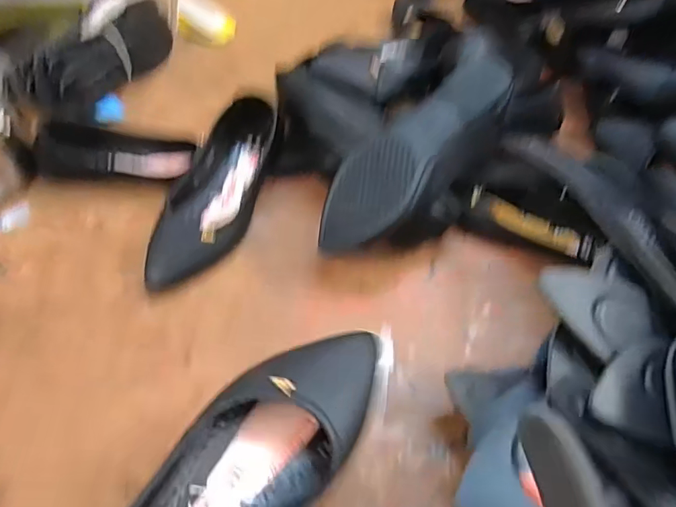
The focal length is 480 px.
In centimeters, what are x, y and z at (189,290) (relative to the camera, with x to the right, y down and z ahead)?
(-15.3, 3.8, 49.8)

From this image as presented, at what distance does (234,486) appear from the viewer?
0.292 meters

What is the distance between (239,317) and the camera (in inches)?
18.98

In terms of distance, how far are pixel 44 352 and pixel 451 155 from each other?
16.91 inches

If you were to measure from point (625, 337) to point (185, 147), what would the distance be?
1.650 feet

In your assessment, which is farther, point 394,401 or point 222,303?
point 222,303

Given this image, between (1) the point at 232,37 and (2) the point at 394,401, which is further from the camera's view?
(1) the point at 232,37

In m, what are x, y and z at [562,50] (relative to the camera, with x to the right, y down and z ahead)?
(0.333, -0.301, 0.719)

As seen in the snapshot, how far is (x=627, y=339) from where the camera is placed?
360 millimetres

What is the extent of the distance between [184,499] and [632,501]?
27.1 centimetres

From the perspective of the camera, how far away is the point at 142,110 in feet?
2.154

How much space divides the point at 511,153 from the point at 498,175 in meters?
0.027

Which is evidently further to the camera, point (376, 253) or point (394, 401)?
point (376, 253)

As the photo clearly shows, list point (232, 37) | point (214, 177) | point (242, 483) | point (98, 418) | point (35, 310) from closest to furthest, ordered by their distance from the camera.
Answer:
point (242, 483)
point (98, 418)
point (35, 310)
point (214, 177)
point (232, 37)

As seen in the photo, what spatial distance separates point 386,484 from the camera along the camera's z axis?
400 millimetres

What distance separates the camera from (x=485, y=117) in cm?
47.2

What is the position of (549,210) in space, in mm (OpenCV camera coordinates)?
(231, -47, 529)

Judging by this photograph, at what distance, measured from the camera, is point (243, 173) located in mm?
566

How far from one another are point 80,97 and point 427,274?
483 mm

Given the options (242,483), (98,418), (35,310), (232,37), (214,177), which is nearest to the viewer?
(242,483)

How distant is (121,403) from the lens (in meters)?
0.430

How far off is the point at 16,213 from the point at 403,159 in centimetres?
42.4

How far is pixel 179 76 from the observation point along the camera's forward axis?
712 millimetres
